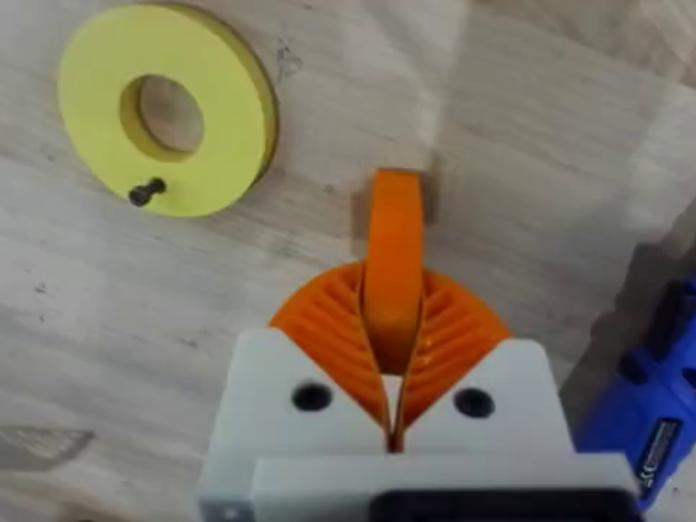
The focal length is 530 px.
delta depth pixel (400, 225) vs pixel (557, 435)? Measure in inches. Roughly is fine.
3 in
Is pixel (524, 254) nearer the camera than pixel (357, 358) is? Return a boolean.
false
What's the range from the camera to pixel (318, 367)? Measure in inches. Roughly is fine.
6 in
How far off is pixel (119, 427) from whoever took this picture? Measure in inches. Roughly is fine.
14 in
What's the depth to pixel (163, 28)? Measure in inches. Roughly is fine.
8 in
